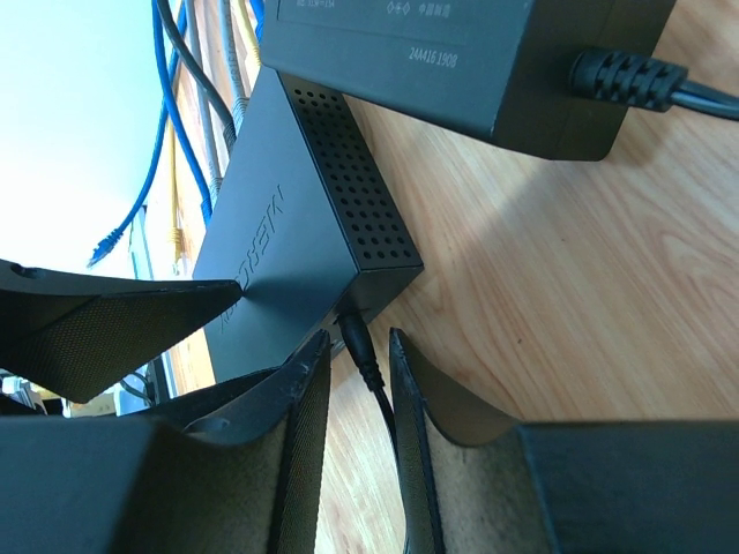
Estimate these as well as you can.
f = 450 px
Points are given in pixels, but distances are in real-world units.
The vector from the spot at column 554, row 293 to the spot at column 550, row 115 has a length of 0.04 metres.
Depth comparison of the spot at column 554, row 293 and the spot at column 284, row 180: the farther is the spot at column 284, row 180.
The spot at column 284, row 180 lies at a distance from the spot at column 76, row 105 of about 0.42 metres.
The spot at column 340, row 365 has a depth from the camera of 0.18 metres.
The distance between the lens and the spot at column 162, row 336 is 0.18 metres.
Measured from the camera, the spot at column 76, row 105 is 0.45 metres away.
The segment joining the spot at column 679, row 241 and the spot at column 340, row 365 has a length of 0.13 metres.
